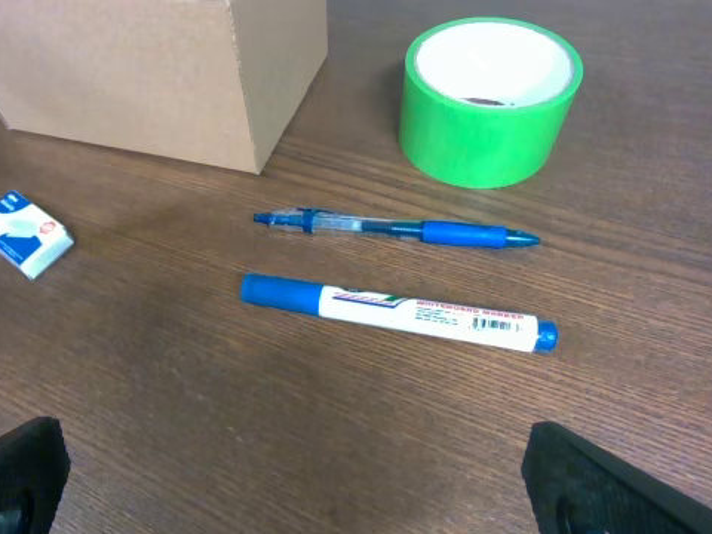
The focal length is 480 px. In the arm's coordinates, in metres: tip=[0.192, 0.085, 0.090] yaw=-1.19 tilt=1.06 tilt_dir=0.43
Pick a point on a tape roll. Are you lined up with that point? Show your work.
Tape roll: at (494, 68)
Spot straight below the gripper: (320, 522)
Offset right in the image ≈ 0.112 m
Offset up in the image ≈ 0.242 m
Image right, in the arm's axes = (cos(yaw), sin(yaw)) = (cos(-1.19), sin(-1.19)) = (0.372, -0.928)
Image up, in the arm's axes = (-sin(yaw), cos(yaw)) = (0.928, 0.372)
Move = offset right × image right + offset up × image up = 0.112 × (0.372, -0.928) + 0.242 × (0.928, 0.372) = (0.266, -0.014) m
Target = tip + move = (0.192, 0.085) + (0.266, -0.014) = (0.458, 0.071) m
Length of the move = √(0.266² + (-0.014)²) = 0.266 m
Lined up (within 0.02 m)? 0.266 ≥ 0.02, so no
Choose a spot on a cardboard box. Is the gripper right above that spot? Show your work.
Cardboard box: at (171, 79)
Spot straight below the gripper: (320, 522)
Offset right in the image ≈ -0.069 m
Offset up in the image ≈ 0.193 m
Image right, in the arm's axes = (cos(yaw), sin(yaw)) = (cos(-1.19), sin(-1.19)) = (0.372, -0.928)
Image up, in the arm's axes = (-sin(yaw), cos(yaw)) = (0.928, 0.372)
Move = offset right × image right + offset up × image up = -0.069 × (0.372, -0.928) + 0.193 × (0.928, 0.372) = (0.153, 0.136) m
Target = tip + move = (0.192, 0.085) + (0.153, 0.136) = (0.345, 0.221) m
Length of the move = √(0.153² + 0.136²) = 0.205 m
Lined up (within 0.02 m)? 0.205 ≥ 0.02, so no
